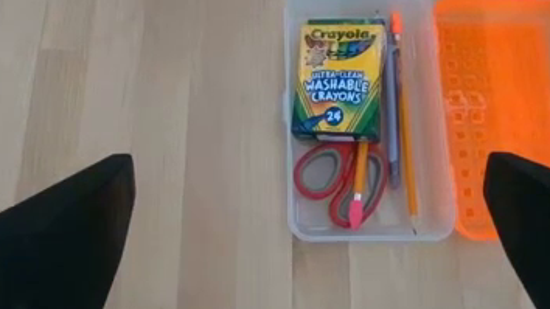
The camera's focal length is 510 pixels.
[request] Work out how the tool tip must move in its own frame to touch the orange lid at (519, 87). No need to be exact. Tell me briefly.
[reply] Move 234 mm right, 109 mm down and 346 mm forward.
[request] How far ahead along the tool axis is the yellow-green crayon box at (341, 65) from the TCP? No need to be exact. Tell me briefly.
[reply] The yellow-green crayon box: 310 mm.
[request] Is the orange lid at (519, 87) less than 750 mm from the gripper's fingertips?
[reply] Yep
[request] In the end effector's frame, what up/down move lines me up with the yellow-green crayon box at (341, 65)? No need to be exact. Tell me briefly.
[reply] It's 77 mm down in the gripper's frame.
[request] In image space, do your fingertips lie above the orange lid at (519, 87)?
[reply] Nope.
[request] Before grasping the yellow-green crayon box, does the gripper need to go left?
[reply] Nope
